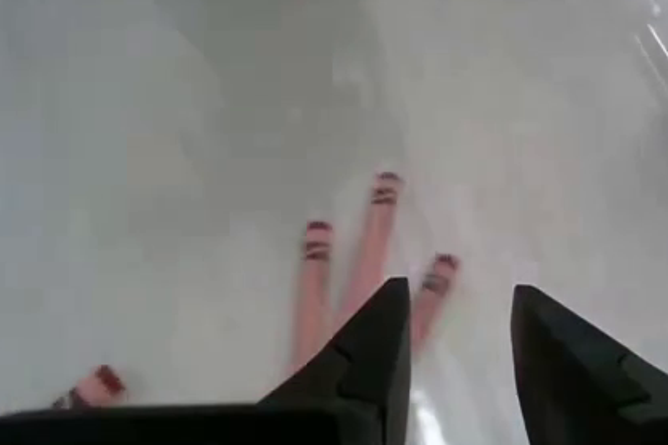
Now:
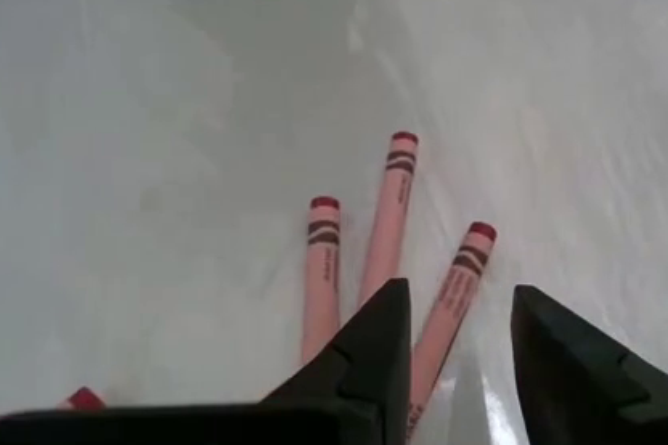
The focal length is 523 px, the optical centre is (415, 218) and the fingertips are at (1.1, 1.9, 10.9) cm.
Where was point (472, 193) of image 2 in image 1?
[440, 230]
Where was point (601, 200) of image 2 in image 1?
[549, 242]
